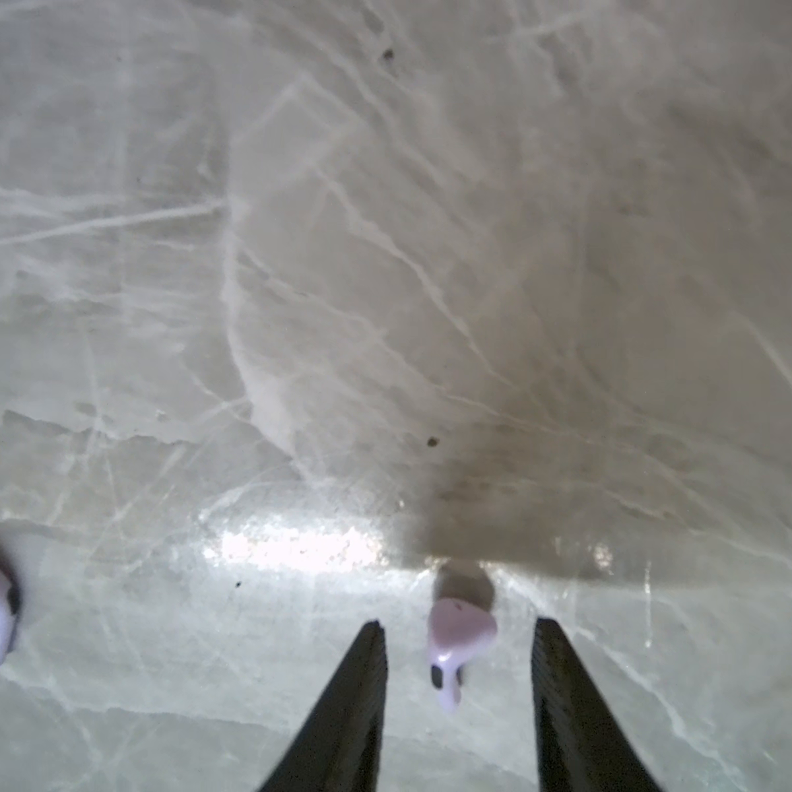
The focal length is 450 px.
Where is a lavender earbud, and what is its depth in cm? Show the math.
Pixel: (460, 625)
Opposite edges: (432, 679), (473, 605)
Span in the image = sqrt((473 - 432)**2 + (679 - 605)**2) = 85 px
Physical span ~ 2.1 cm
Depth = focal length * physical span / span in the image = 450 * 2.1 / 85 = 11.1 cm
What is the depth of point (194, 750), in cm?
12.9
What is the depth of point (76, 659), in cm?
12.3
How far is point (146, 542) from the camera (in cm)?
11.4
